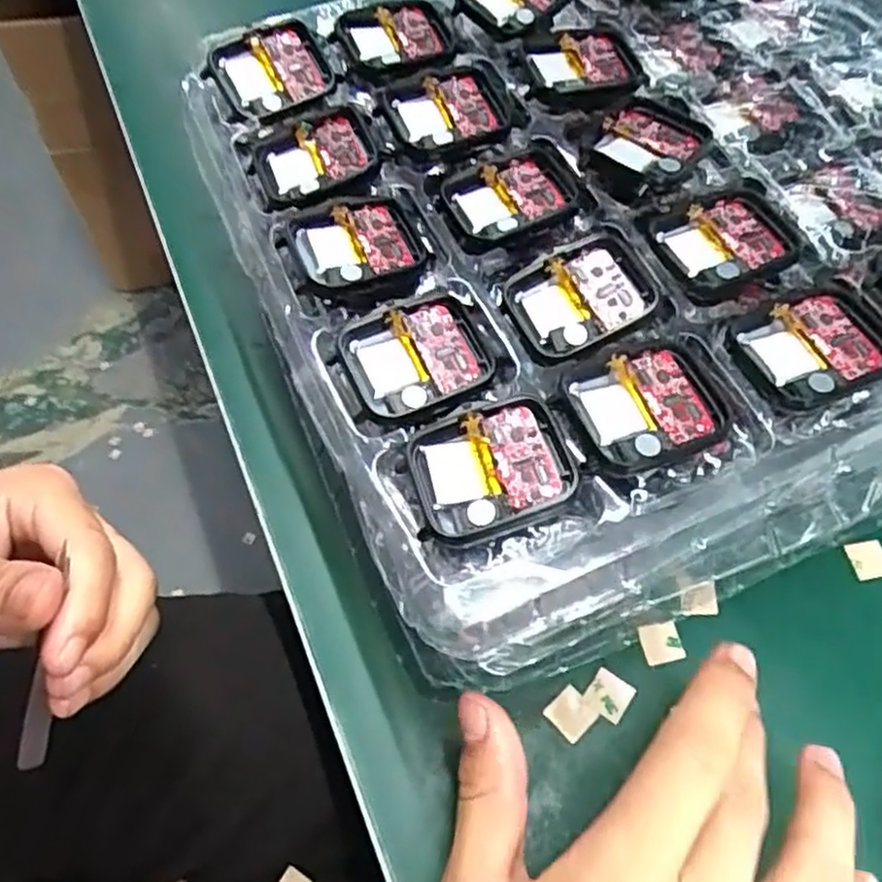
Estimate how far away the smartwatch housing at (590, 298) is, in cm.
24.0
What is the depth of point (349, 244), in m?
0.252
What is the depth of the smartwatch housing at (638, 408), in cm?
21.6
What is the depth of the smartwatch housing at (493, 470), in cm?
20.8
